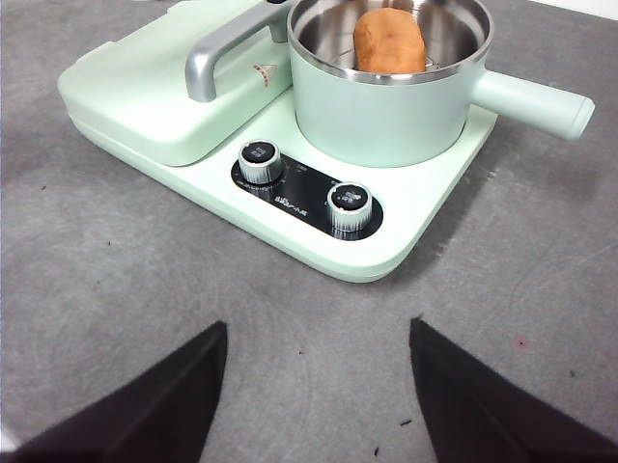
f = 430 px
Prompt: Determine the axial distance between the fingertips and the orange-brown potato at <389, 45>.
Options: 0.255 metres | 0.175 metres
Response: 0.255 metres

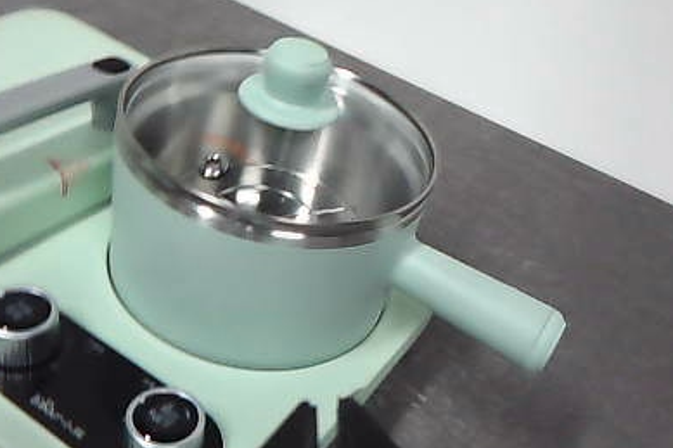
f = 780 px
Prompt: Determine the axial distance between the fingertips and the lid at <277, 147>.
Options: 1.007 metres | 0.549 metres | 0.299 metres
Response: 0.299 metres

